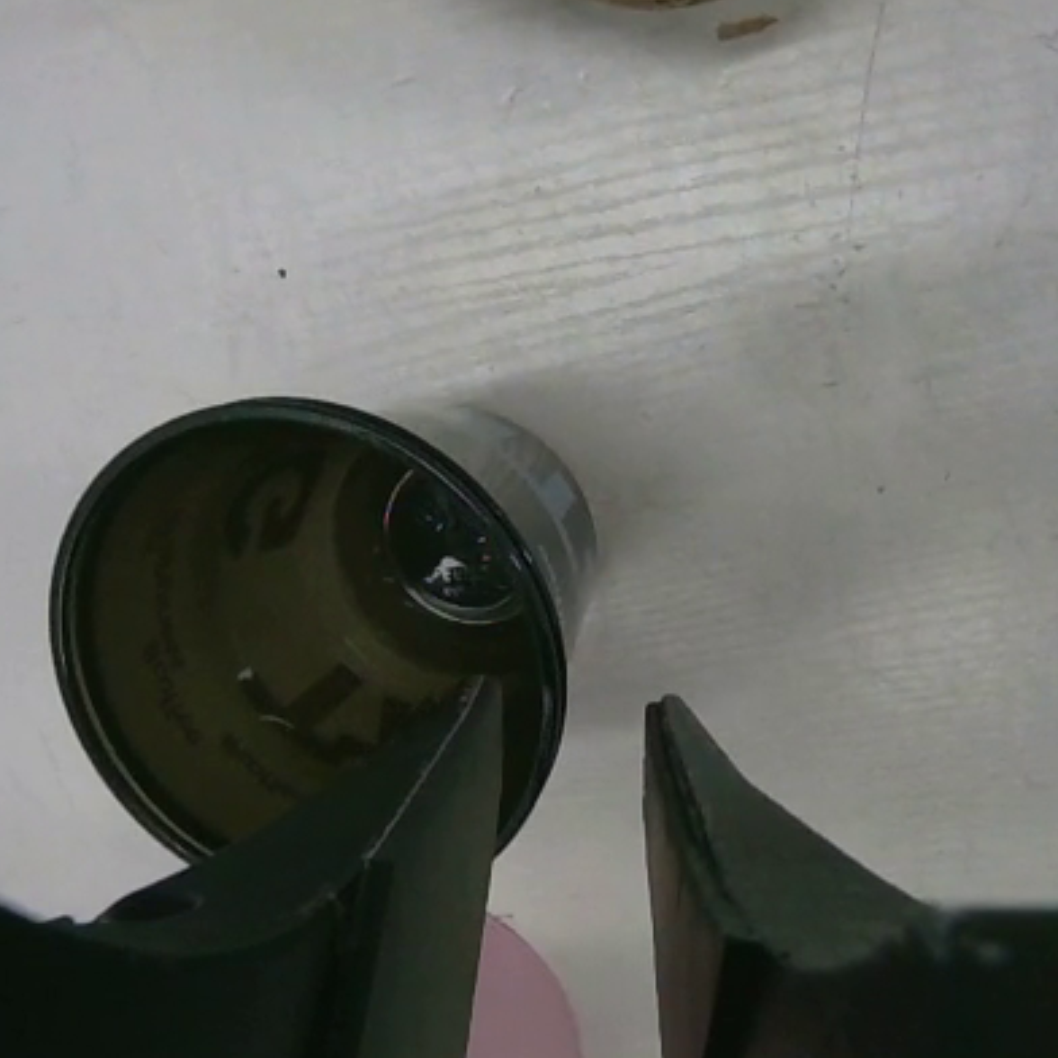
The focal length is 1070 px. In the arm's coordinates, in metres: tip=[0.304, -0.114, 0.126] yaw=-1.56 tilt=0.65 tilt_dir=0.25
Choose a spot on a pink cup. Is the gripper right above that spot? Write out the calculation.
Pink cup: at (522, 1056)
Where the gripper would land: (674, 545)
Offset right in the image ≈ -0.034 m
Offset up in the image ≈ -0.133 m
Image right, in the arm's axes = (cos(yaw), sin(yaw)) = (cos(-1.56), sin(-1.56)) = (0.011, -1.000)
Image up, in the arm's axes = (-sin(yaw), cos(yaw)) = (1.000, 0.011)
Move = offset right × image right + offset up × image up = -0.034 × (0.011, -1.000) + (-0.133) × (1.000, 0.011) = (-0.133, 0.033) m
Target = tip + move = (0.304, -0.114) + (-0.133, 0.033) = (0.171, -0.081) m
Length of the move = √((-0.133)² + 0.033²) = 0.137 m
Lined up (within 0.02 m)? 0.137 ≥ 0.02, so no
